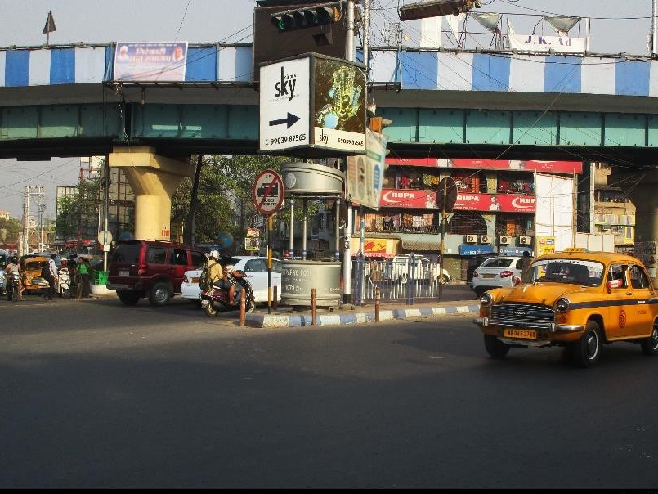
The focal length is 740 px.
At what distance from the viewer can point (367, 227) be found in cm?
6055

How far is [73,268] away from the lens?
29055 mm

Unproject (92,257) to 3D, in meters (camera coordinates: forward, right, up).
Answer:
(41.86, -13.33, -0.58)

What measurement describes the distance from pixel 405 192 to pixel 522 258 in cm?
3208

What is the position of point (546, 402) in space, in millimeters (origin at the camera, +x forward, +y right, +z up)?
(7847, 2305, -1650)

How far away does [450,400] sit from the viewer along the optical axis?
25.8ft

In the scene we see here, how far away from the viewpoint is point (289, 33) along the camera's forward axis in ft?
81.6

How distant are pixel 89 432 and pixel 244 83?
65.3ft

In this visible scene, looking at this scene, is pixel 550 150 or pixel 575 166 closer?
pixel 550 150

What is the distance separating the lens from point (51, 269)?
27.7 meters

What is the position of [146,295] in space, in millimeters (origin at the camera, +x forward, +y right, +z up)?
(24133, -5929, -1582)

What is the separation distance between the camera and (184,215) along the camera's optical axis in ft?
172

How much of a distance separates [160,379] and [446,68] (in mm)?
19470

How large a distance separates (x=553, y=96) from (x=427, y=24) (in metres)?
14.8

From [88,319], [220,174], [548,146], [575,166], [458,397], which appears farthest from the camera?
[575,166]

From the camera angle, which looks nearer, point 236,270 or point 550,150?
point 236,270

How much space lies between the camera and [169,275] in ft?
79.1

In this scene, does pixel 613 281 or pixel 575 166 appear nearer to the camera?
pixel 613 281

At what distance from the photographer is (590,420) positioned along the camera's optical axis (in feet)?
22.9

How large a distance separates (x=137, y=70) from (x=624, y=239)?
51450 mm

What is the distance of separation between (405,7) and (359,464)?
19791 mm

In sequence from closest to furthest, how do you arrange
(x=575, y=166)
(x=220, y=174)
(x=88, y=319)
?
(x=88, y=319), (x=220, y=174), (x=575, y=166)

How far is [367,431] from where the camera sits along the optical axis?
6.38m
